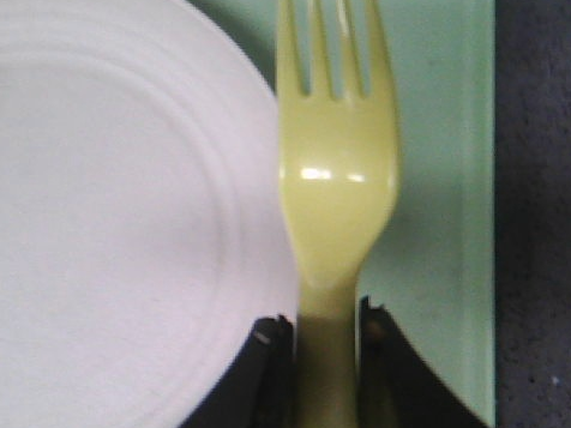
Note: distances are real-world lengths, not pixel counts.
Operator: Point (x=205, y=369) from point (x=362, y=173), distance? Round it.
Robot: 0.15 m.
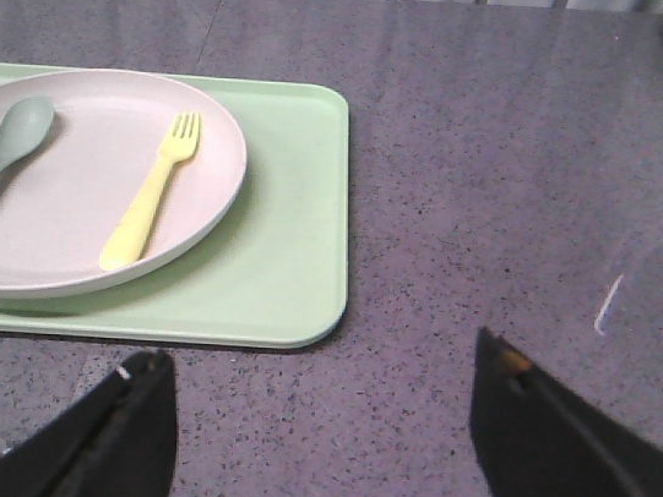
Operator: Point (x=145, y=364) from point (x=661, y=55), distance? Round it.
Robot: 0.64 m.
